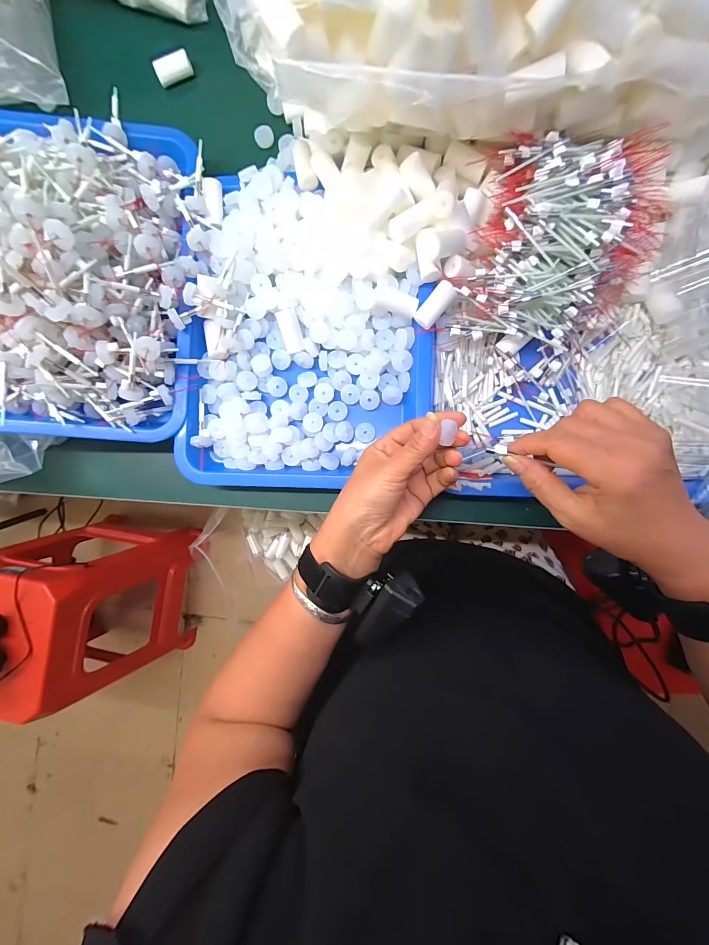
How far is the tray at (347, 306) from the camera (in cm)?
33.9
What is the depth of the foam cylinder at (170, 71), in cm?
39.9
